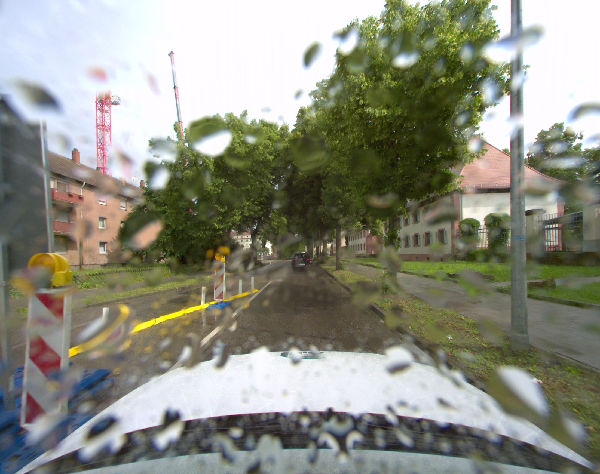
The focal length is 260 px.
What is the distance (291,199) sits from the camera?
115ft

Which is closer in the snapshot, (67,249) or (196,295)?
(196,295)

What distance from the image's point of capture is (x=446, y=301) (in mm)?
6682

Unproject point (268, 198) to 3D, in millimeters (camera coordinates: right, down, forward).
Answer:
(-3556, -4184, 29730)

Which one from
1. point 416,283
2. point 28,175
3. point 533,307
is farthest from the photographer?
point 416,283

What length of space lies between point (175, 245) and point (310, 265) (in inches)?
640

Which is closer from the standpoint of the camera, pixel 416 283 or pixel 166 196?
pixel 416 283

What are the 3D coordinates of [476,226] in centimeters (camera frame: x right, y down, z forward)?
(1561, -87, 2346)

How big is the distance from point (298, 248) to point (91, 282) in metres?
19.2

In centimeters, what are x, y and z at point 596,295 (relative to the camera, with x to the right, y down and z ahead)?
(696, 137, 615)

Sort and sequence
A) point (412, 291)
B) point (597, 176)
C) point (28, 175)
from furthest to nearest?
point (597, 176) > point (412, 291) > point (28, 175)

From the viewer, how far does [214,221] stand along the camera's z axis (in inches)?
741

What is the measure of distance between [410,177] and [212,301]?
6357mm

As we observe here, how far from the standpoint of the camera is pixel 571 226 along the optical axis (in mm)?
15152

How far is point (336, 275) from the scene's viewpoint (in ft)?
50.3

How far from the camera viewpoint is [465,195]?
85.8ft

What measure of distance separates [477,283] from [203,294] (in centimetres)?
964

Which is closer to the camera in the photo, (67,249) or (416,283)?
(416,283)

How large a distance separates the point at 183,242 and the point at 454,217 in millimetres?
28417

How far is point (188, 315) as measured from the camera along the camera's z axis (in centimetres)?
713

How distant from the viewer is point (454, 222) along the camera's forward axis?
85.6ft

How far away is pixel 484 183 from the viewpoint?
2598cm

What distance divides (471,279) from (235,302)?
29.6 ft
